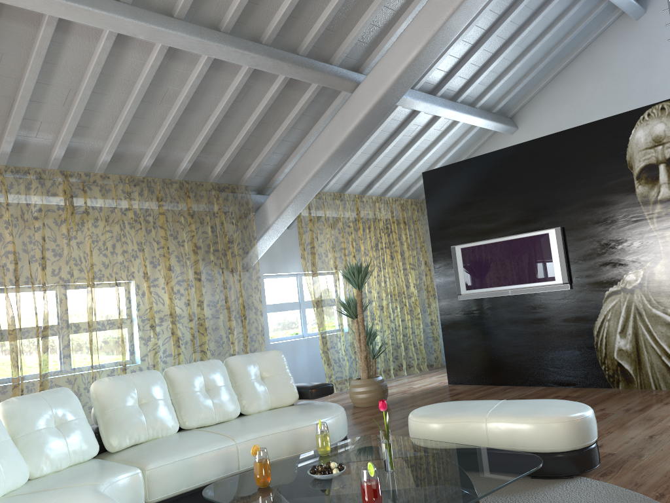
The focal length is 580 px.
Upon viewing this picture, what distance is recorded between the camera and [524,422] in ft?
10.6

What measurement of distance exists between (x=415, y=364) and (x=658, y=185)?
1509 centimetres

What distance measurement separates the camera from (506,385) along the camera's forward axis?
6.42 metres

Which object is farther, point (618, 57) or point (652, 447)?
point (618, 57)

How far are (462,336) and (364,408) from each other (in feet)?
5.16

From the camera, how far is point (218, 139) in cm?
603

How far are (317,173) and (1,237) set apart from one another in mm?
6704

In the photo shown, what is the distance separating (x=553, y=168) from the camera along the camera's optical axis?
6.01 metres

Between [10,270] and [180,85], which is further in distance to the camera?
[10,270]

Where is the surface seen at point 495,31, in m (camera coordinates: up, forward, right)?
(2.40, 6.33, 1.75)

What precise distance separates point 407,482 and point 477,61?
18.1ft

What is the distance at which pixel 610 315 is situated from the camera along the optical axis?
221 inches

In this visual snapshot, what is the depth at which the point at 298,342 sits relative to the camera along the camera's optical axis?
26.4 feet

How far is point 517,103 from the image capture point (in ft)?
26.2

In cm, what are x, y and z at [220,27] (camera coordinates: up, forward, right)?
(185, 479, -94)

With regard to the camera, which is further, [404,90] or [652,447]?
[404,90]

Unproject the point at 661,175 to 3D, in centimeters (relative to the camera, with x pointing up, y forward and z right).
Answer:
(69, 529, 298)

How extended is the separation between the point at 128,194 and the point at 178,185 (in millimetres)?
5667

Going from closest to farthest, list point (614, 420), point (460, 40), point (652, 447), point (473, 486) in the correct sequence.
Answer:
point (473, 486), point (652, 447), point (614, 420), point (460, 40)

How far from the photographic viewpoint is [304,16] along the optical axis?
5114mm

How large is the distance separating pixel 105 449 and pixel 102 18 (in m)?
2.86

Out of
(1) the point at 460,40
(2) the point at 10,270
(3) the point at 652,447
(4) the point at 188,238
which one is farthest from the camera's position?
(4) the point at 188,238

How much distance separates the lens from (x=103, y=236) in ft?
35.0
